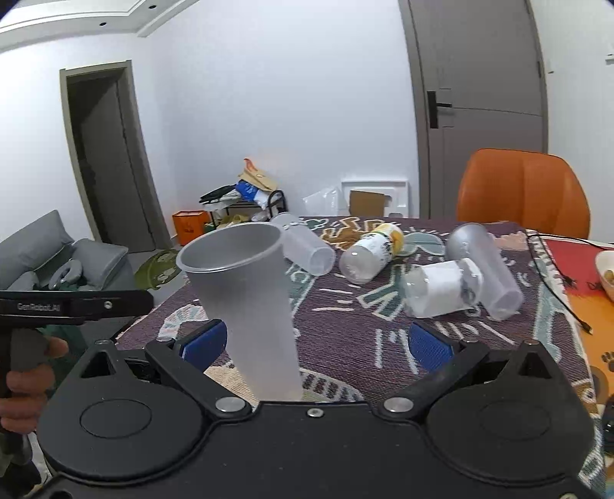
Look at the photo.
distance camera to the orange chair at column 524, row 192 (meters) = 0.7
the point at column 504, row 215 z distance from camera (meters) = 0.7
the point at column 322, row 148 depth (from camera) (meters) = 1.8
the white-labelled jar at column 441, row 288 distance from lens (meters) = 0.3
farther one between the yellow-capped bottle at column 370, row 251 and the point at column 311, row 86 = point at column 311, row 86
